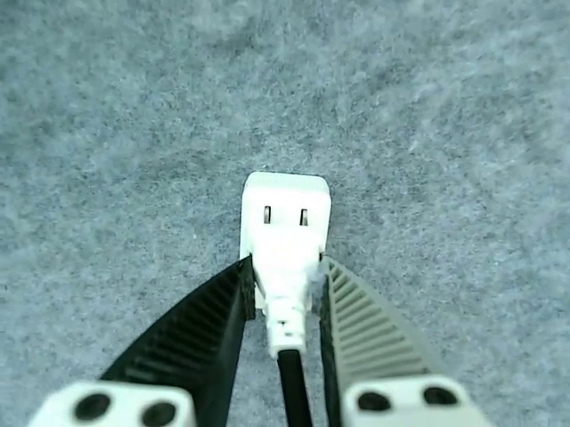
From the look of it, the spot at pixel column 162, row 327 is 10cm from the camera.
Along the camera's viewing axis, the carpet at column 463, row 116 is 9cm out.
Looking through the camera, the spot at pixel column 518, row 370 is about 15cm away.
